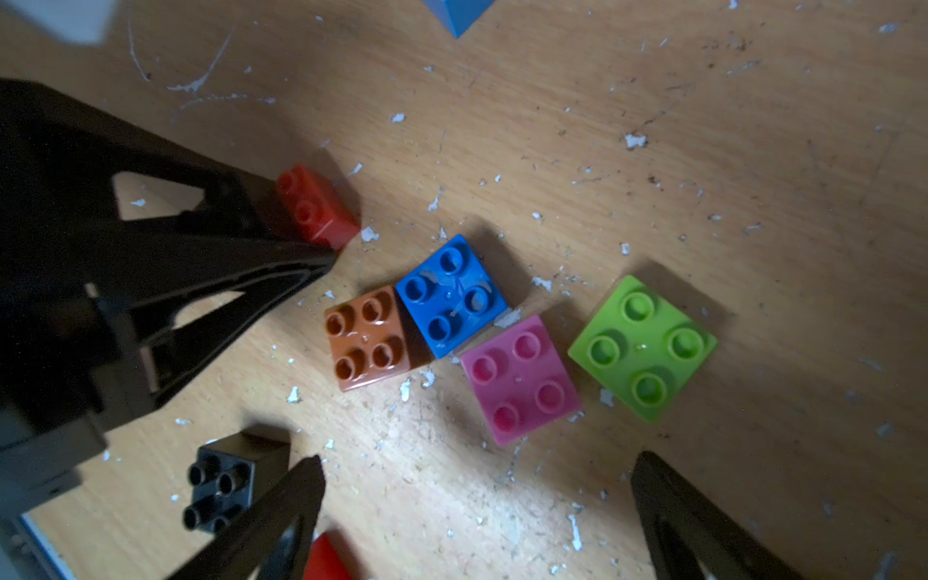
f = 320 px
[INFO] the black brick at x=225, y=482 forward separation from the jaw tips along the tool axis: 2 centimeters
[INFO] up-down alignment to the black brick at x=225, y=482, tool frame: Down by 4 centimeters
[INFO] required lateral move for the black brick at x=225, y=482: Left
